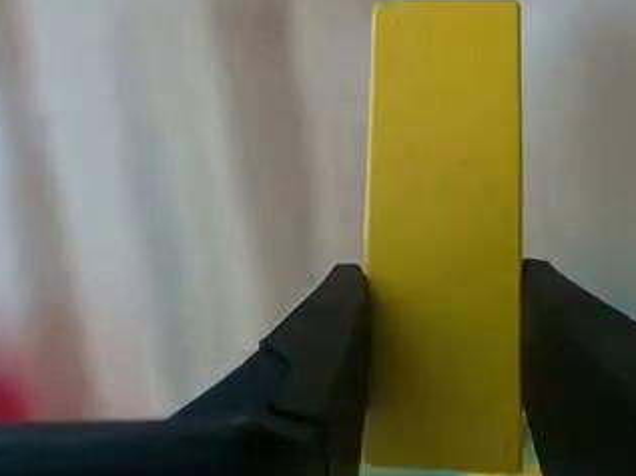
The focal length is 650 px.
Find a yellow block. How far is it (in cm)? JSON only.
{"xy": [444, 145], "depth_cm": 10.1}
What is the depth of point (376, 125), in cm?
10.3
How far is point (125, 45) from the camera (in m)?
0.262
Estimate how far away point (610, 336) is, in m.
0.079
